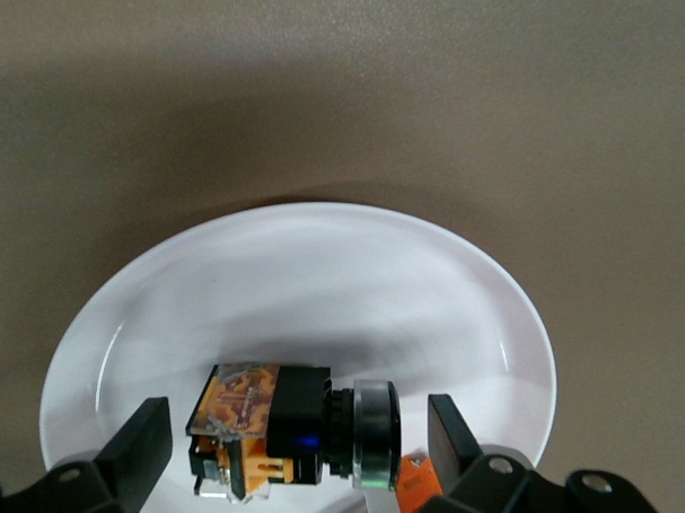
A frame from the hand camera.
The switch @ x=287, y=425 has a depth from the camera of 14 cm.
